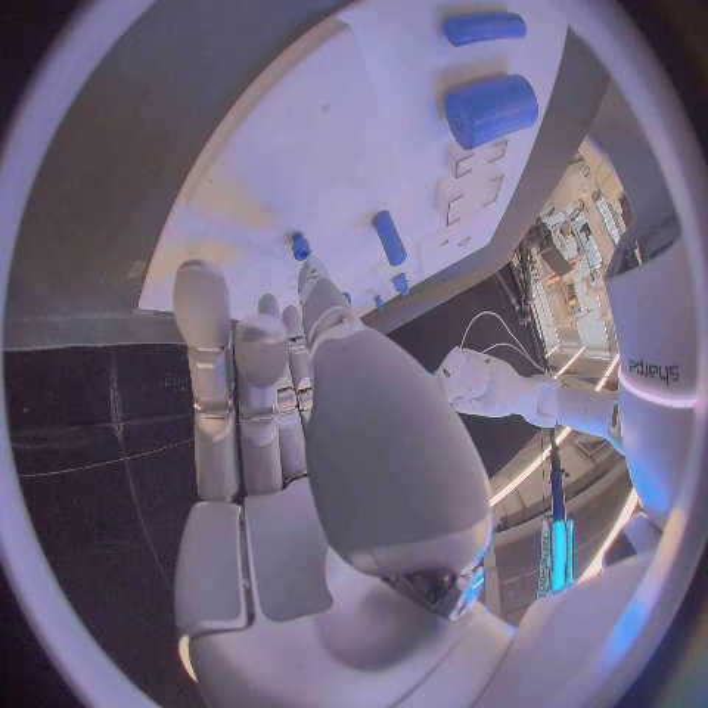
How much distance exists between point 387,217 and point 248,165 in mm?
117

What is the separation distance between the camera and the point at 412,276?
1.126 ft

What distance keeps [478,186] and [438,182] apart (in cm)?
4.2

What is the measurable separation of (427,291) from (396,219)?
360 mm

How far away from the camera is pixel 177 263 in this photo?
12.3 centimetres

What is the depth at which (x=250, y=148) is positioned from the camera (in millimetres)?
79

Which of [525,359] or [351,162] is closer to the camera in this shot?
[351,162]

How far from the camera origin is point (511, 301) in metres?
0.64

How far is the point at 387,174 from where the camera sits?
0.431 feet

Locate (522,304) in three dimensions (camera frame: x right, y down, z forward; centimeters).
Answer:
(71.8, -15.8, 61.2)

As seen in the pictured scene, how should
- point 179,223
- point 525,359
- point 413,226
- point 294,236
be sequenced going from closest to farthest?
point 179,223 < point 294,236 < point 413,226 < point 525,359

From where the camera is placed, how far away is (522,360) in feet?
2.08

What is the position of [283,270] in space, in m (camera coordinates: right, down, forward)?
(-0.065, -0.069, 0.194)

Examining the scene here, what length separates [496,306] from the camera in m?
0.67

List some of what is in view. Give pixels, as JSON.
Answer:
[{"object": "white casing", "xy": [660, 369]}]

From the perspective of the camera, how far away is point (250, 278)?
0.599 ft

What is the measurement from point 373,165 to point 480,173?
107mm

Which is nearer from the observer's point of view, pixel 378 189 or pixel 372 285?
pixel 378 189
